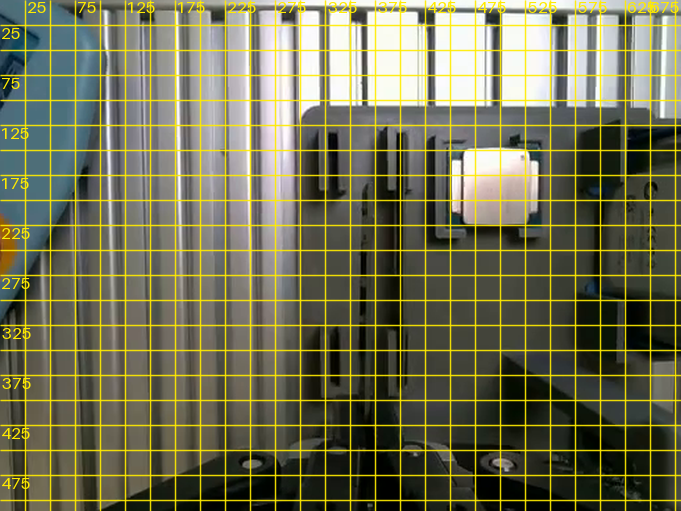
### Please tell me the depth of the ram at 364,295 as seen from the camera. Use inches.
11.7 inches.

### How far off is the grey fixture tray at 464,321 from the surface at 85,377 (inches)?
8.8 inches.

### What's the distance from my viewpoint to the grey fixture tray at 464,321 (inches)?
11.9 inches.

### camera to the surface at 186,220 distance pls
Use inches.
11.7 inches.

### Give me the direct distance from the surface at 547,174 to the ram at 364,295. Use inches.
4.8 inches.

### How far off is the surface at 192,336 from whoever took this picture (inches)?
11.7 inches.

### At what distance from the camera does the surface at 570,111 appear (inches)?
12.0 inches.

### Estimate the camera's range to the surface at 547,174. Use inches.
11.5 inches.

